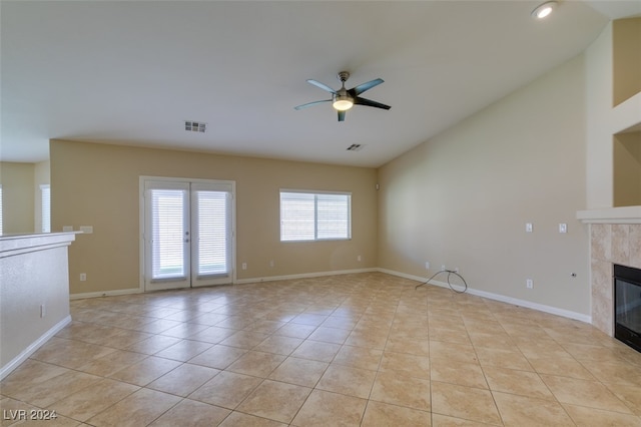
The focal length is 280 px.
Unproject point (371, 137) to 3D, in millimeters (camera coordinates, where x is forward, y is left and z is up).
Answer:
(5660, -1016, 1518)

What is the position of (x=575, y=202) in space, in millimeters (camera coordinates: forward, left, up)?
(3748, -3389, 140)

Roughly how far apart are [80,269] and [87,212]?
964 mm

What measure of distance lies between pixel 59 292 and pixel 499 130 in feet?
22.0

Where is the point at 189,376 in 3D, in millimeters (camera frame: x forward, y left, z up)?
(2410, 1118, -1392)

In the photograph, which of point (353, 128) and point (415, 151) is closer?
point (353, 128)

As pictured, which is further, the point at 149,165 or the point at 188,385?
the point at 149,165

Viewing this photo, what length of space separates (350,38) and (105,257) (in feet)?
17.3

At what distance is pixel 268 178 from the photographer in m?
6.27

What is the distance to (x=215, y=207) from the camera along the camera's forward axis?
576 centimetres

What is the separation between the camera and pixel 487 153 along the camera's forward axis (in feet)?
15.8

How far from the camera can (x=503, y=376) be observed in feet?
7.80

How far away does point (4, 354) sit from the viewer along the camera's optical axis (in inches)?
94.7

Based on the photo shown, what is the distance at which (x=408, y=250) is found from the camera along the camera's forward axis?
254 inches

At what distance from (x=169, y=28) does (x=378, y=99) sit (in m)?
2.80

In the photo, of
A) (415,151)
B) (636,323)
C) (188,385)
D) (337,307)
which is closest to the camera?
(188,385)

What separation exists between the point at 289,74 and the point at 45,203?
20.8 feet

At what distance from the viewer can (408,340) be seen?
3.12m

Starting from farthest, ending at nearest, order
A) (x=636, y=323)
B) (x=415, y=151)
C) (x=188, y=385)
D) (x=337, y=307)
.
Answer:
(x=415, y=151), (x=337, y=307), (x=636, y=323), (x=188, y=385)

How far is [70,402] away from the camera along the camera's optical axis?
2070 millimetres

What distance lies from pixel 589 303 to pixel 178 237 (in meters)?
6.47

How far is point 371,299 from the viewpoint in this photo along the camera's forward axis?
4770mm

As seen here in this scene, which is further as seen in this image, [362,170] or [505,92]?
[362,170]
